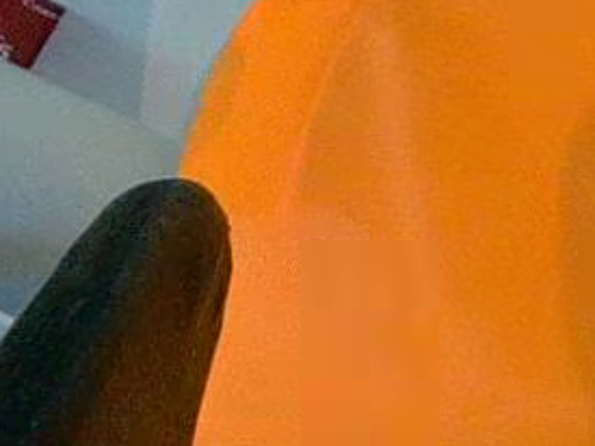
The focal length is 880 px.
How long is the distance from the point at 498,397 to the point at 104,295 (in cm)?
6.3

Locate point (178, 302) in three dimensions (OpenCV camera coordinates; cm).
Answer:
(-1.1, 0.8, 8.6)

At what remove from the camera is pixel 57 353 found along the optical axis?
0.071 m

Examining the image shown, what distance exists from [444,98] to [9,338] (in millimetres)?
116

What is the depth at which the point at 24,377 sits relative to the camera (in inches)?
2.75

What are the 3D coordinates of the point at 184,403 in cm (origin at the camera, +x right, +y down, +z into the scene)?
(-1.1, 1.8, 8.9)

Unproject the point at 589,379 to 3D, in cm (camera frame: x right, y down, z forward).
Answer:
(3.5, 1.9, 10.2)

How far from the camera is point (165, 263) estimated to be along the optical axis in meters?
0.084

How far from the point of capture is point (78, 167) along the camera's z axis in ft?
0.830

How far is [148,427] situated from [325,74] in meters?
0.149

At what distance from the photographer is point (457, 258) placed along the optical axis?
14.2cm

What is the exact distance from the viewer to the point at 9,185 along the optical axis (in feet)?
0.782

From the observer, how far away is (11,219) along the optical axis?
236 mm

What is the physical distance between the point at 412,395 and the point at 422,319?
0.013m

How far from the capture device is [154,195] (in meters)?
0.093

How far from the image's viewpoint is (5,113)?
248 millimetres
